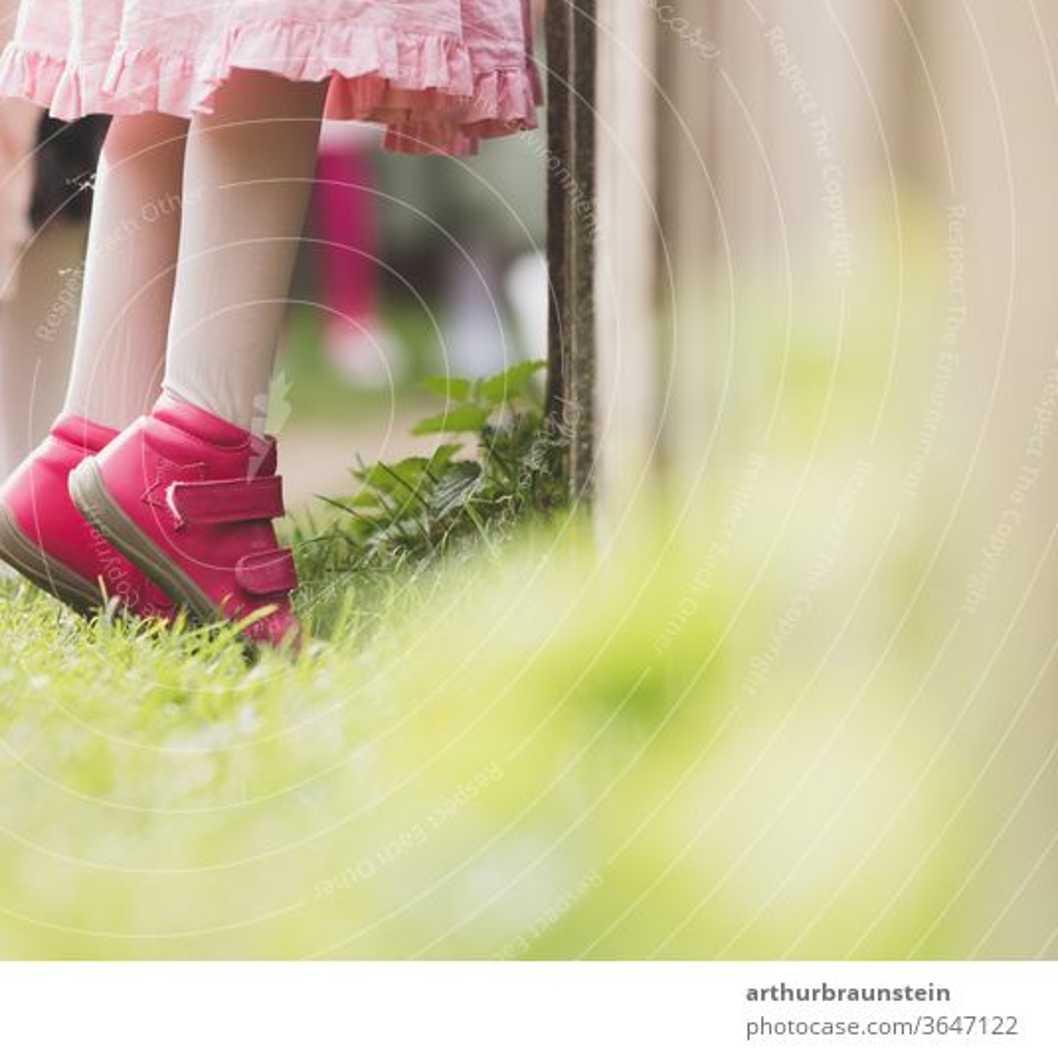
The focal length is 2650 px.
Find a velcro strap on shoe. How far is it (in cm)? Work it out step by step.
Location: (226, 501)
Edge pixels: (169, 503), (281, 497)
Apparent size = sqrt((281 - 169)^2 + (503 - 497)^2) = 112 px
Actual size ≈ 6.3 cm
Depth = focal length * actual size / apparent size = 2650 * 6.3 / 112 = 149.1 cm
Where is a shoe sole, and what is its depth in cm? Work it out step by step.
Location: (137, 542)
Edge pixels: (70, 471), (212, 621)
Apparent size = sqrt((212 - 70)^2 + (621 - 471)^2) = 207 px
Actual size ≈ 11.5 cm
Depth = focal length * actual size / apparent size = 2650 * 11.5 / 207 = 147.2 cm
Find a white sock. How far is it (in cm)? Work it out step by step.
Location: (242, 242)
Edge pixels: (214, 412), (265, 76)
Apparent size = sqrt((265 - 214)^2 + (412 - 76)^2) = 340 px
Actual size ≈ 18.9 cm
Depth = focal length * actual size / apparent size = 2650 * 18.9 / 340 = 147.3 cm
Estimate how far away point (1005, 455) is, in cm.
114.4
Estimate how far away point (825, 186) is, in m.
1.219
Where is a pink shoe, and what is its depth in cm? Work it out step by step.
Location: (196, 515)
Edge pixels: (125, 432), (297, 631)
Apparent size = sqrt((297 - 125)^2 + (631 - 432)^2) = 263 px
Actual size ≈ 14.7 cm
Depth = focal length * actual size / apparent size = 2650 * 14.7 / 263 = 148.1 cm
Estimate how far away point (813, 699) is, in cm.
116.6
